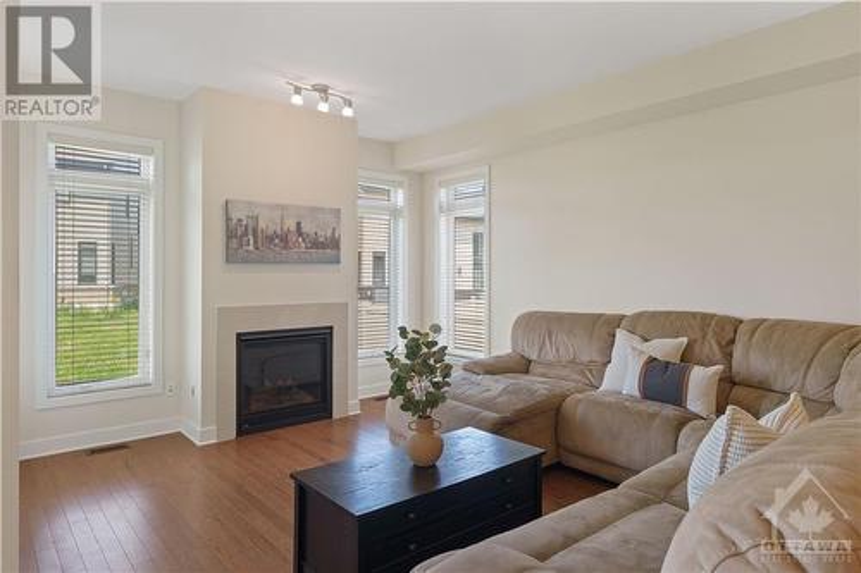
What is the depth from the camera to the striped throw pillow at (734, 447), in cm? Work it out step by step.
Opposite edges: (688, 506), (779, 433)
Real size across the line of sight ≈ 34.2 cm
Size in the image = √((779 − 688)² + (506 − 433)²) = 117 px
Focal length ≈ 520 px
Distance = focal length × real size ÷ size in the image = 520 × 34.2 ÷ 117 = 152.0 cm
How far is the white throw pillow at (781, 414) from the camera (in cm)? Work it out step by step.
Opposite edges: (762, 425), (800, 395)
Real size across the line of sight ≈ 16.2 cm
Size in the image = √((800 − 762)² + (425 − 395)²) = 48 px
Distance = focal length × real size ÷ size in the image = 520 × 16.2 ÷ 48 = 175.5 cm
